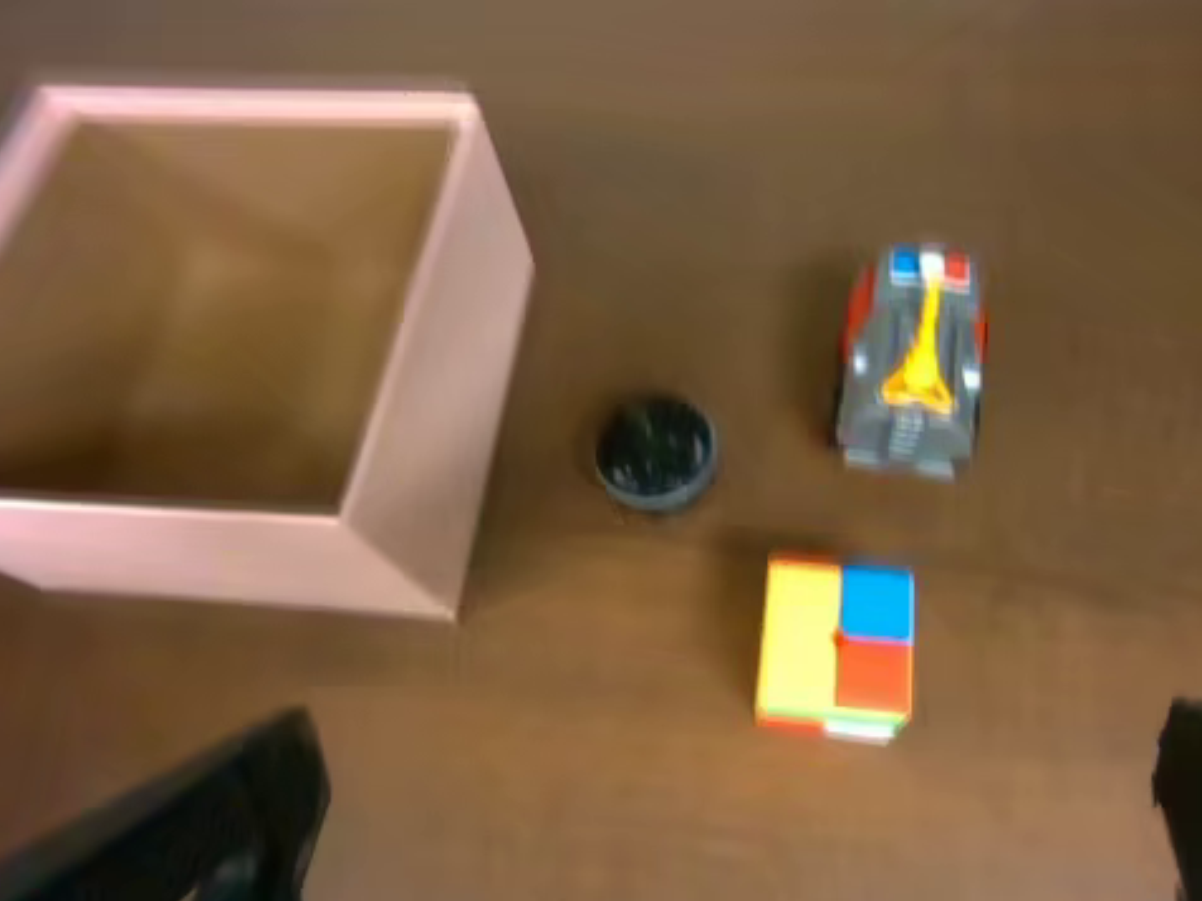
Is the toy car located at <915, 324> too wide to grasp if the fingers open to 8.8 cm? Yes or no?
no
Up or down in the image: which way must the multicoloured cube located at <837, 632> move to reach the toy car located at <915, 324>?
up
